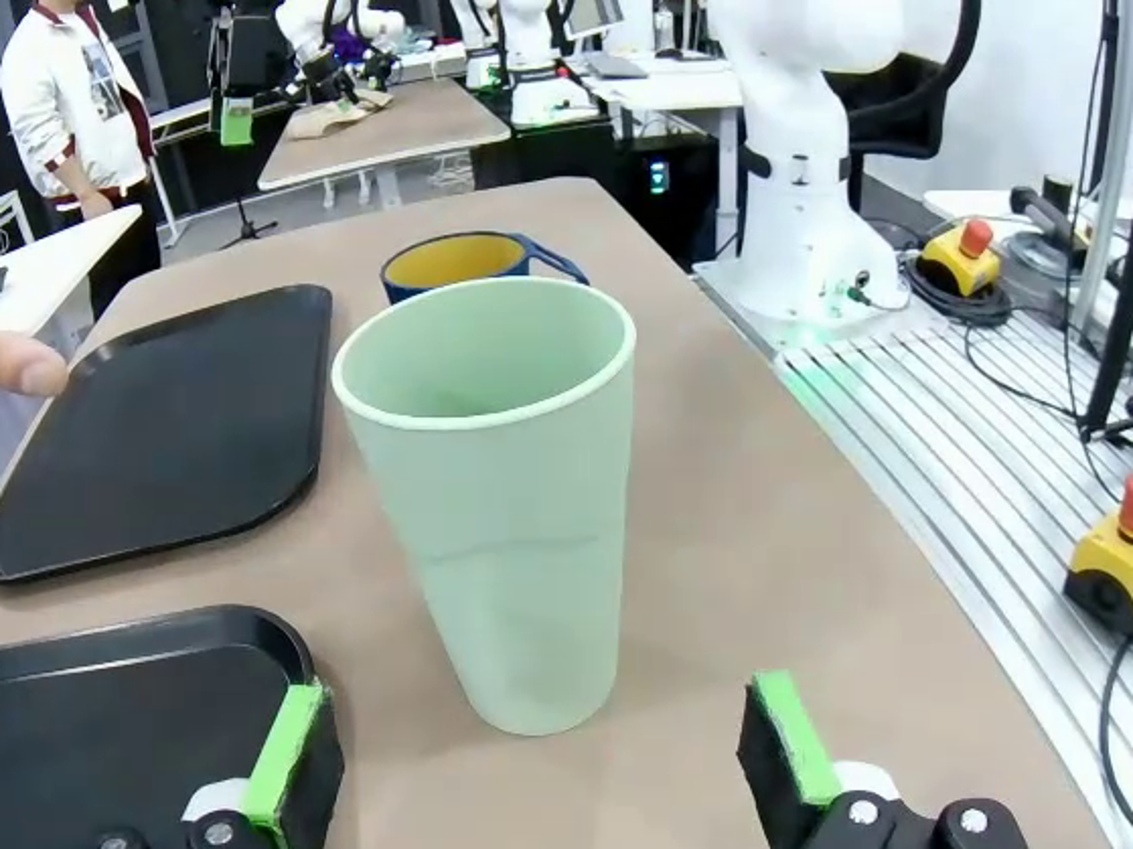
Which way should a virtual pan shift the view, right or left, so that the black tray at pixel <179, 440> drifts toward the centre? Left.
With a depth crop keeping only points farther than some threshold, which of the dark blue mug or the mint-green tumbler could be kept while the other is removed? The dark blue mug.
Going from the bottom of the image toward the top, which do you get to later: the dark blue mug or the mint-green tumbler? The dark blue mug.
